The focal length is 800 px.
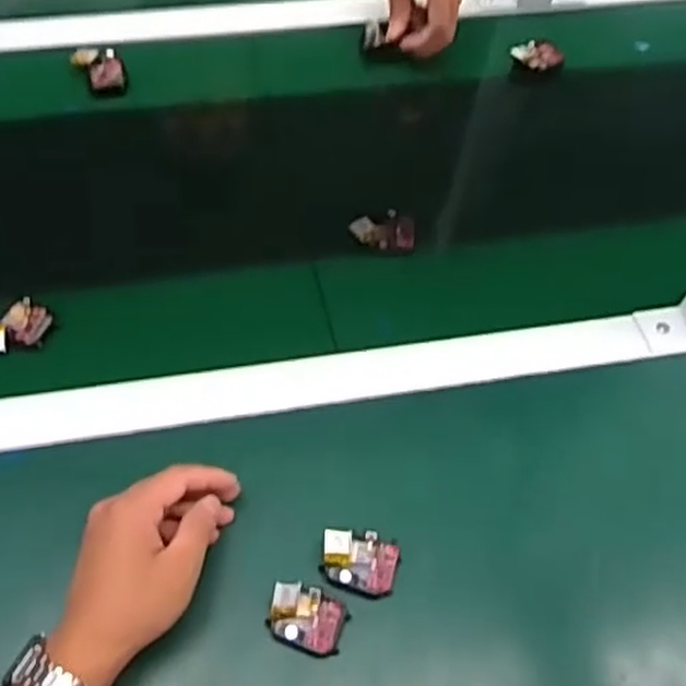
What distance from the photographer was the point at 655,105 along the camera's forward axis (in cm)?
98.5

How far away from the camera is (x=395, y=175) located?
933 millimetres

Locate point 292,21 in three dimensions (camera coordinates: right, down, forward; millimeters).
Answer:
(-51, -314, 800)

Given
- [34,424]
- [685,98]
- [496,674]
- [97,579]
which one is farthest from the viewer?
[685,98]

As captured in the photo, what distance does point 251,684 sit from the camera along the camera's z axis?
473 millimetres

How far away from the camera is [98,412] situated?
581 millimetres

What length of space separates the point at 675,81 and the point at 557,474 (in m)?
0.58

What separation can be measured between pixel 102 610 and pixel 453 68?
70.4cm

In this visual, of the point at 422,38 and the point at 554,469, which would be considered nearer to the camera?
the point at 554,469

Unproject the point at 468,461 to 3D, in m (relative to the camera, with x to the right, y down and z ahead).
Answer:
(0.090, 0.086, 0.583)

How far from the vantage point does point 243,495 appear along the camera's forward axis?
53.6cm

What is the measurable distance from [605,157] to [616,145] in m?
0.02

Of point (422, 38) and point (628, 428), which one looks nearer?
point (628, 428)

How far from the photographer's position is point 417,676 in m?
0.48

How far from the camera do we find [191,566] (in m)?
0.46

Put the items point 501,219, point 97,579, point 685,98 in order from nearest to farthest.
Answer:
point 97,579 < point 685,98 < point 501,219

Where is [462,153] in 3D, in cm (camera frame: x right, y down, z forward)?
(15.3, -24.3, 105.7)

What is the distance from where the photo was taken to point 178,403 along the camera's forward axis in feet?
1.94

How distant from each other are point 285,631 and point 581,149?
777 millimetres

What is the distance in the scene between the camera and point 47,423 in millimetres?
568

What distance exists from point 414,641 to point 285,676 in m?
0.08

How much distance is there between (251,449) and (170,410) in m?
0.07

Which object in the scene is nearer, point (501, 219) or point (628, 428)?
point (628, 428)
